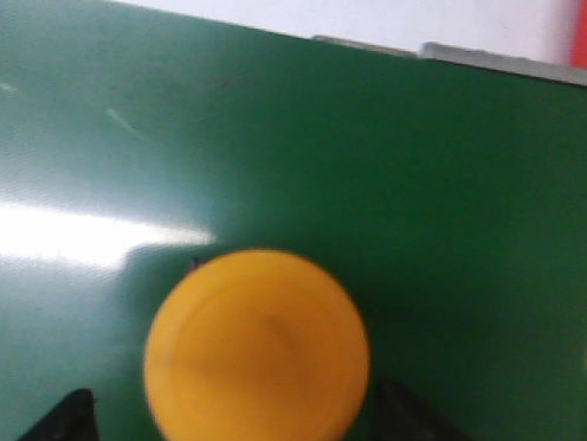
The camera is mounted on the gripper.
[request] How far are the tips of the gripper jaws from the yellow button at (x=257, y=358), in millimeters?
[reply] 15mm
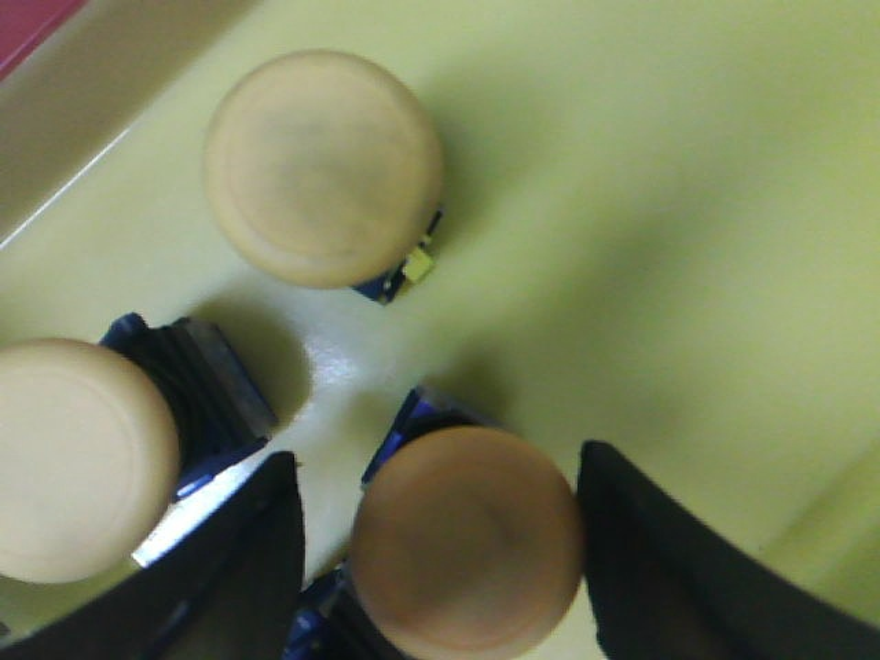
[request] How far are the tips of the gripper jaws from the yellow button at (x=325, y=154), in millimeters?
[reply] 62mm
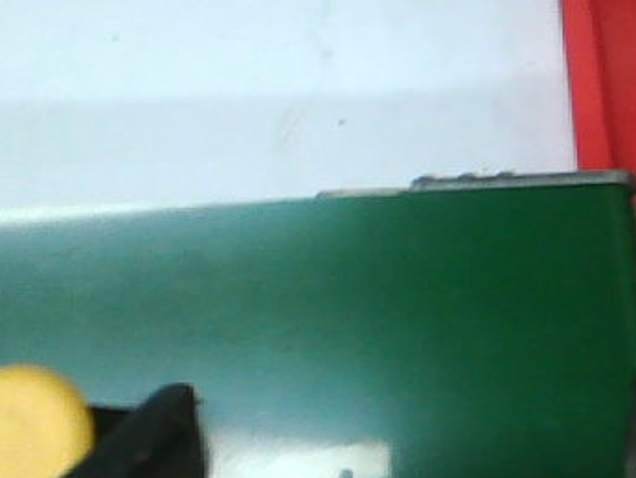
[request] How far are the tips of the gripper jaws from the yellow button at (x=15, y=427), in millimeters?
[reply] 159mm
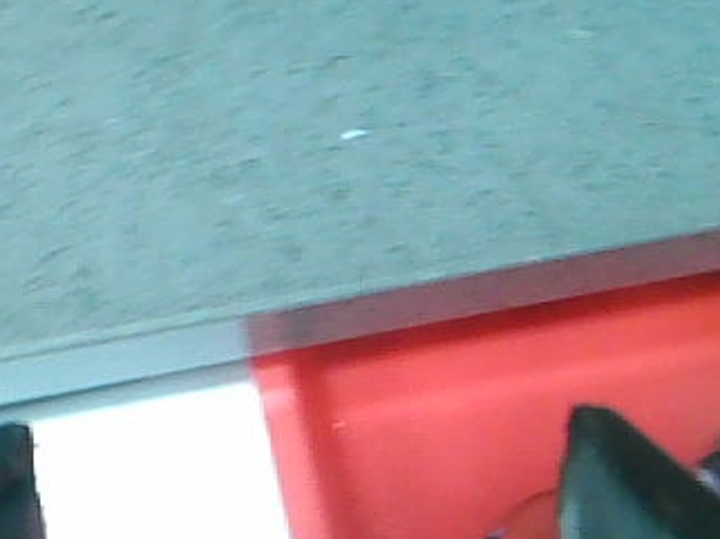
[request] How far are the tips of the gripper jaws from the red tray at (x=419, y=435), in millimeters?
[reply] 270mm
